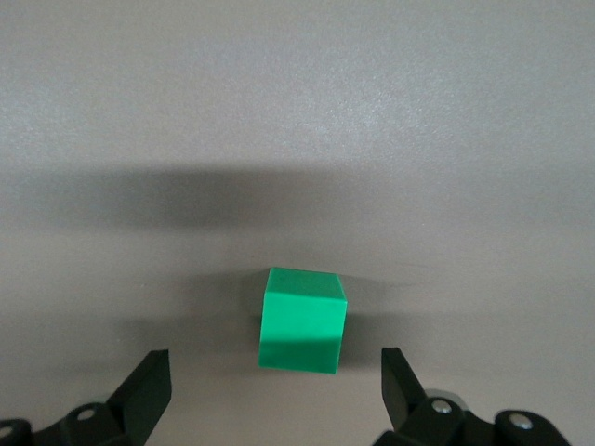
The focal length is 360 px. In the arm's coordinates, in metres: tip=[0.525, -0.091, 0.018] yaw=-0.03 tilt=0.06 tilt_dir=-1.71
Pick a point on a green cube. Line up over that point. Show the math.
Green cube: pixel (302, 319)
Where the gripper would land: (278, 335)
Offset right in the picture ≈ 0.012 m
Offset up in the picture ≈ 0.025 m
Picture right, in the arm's axes = (cos(yaw), sin(yaw)) = (cos(-0.03), sin(-0.03)) = (1.000, -0.030)
Picture up, in the arm's axes = (-sin(yaw), cos(yaw)) = (0.030, 1.000)
Move = offset right × picture right + offset up × picture up = 0.012 × (1.000, -0.030) + 0.025 × (0.030, 1.000) = (0.013, 0.025) m
New position = tip + move = (0.525, -0.091) + (0.013, 0.025) = (0.538, -0.066) m
Distance to move = √(0.013² + 0.025²) = 0.028 m
Already lined up (within 0.02 m)? 0.028 ≥ 0.02, so no
